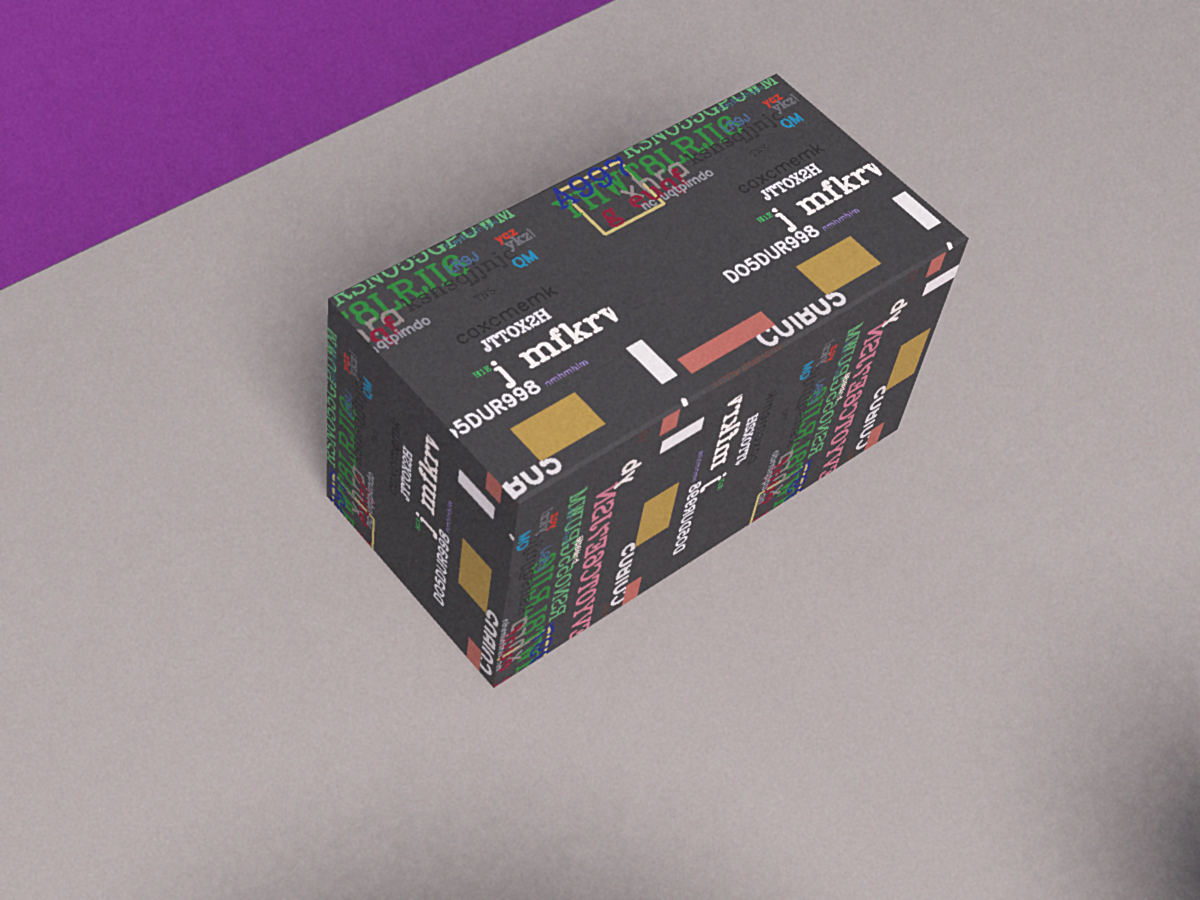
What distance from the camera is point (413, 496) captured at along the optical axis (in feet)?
1.390

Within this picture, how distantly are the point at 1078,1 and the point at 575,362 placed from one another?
0.283 m

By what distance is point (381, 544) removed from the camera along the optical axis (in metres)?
0.452

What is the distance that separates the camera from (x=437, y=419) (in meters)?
0.396

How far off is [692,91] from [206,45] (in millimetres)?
1054

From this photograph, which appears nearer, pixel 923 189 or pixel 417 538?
pixel 417 538

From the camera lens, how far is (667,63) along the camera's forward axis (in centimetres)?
57.3

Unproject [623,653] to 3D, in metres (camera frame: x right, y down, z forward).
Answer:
(0.005, 0.046, 0.449)

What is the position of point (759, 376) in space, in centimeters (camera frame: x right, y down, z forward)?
(3.4, -1.6, 41.9)

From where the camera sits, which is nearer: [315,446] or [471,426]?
[471,426]

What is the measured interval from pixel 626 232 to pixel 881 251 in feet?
0.185

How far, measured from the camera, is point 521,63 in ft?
1.857

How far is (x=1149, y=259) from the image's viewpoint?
1.792ft

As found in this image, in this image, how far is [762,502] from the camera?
0.470 metres

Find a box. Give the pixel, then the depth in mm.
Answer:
[629, 368], 407 mm

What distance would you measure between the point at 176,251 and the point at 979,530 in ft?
0.703

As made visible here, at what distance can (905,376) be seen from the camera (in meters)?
0.476

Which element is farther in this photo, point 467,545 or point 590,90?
point 590,90
